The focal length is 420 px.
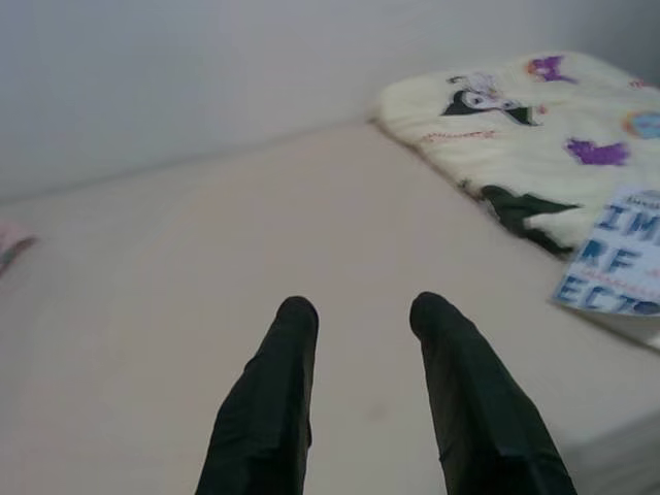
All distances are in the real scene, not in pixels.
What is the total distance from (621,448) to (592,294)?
187mm

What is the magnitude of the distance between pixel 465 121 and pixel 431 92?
0.465 feet

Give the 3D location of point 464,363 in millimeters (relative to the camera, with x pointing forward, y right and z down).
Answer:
(77, 24, 21)

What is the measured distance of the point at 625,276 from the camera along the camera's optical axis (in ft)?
1.813

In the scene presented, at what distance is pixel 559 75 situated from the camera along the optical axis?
3.458 ft

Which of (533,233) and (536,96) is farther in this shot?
(536,96)

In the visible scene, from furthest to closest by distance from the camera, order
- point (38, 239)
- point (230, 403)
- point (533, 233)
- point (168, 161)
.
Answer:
1. point (168, 161)
2. point (38, 239)
3. point (533, 233)
4. point (230, 403)

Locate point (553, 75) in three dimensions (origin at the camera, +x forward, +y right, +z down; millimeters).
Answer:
(1055, 558, -430)

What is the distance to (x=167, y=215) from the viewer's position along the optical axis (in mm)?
843

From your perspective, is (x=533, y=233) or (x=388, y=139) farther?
(x=388, y=139)

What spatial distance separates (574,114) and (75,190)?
112.1cm

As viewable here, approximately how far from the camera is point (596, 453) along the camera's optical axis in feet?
1.520

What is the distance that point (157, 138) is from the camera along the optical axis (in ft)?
3.203

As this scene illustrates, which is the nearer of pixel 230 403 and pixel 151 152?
pixel 230 403

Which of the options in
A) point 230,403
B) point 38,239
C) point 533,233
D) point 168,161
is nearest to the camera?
point 230,403

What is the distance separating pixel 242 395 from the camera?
0.224 feet

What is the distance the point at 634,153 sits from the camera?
2.572ft

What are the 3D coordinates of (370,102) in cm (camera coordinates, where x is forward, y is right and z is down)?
(107.5, 9.9, -36.6)

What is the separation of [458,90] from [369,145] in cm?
25.9

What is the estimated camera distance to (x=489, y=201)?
2.372 ft

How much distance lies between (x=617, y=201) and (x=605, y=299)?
0.155 metres

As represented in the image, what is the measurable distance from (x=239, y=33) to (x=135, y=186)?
0.403 m

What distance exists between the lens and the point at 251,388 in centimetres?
6.9
